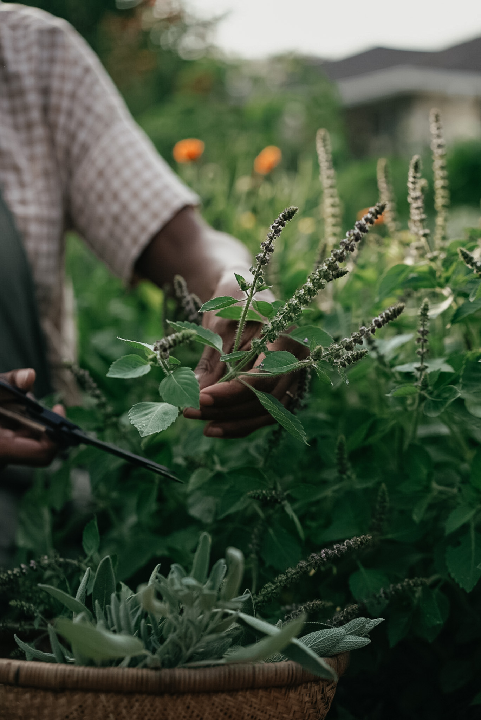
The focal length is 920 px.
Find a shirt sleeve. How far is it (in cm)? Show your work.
Location: (105, 156)
Edge pixels: (53, 24), (131, 275)
Size in the image = sqrt((131 - 53)**2 + (275 - 24)**2) = 263 px
Actual size ~ 25.0 cm
Distance = focal length * actual size / size in the image = 920 * 25.0 / 263 = 87.5 cm
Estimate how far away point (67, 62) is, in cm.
88.0
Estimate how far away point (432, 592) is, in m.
0.569
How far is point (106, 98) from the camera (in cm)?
88.1
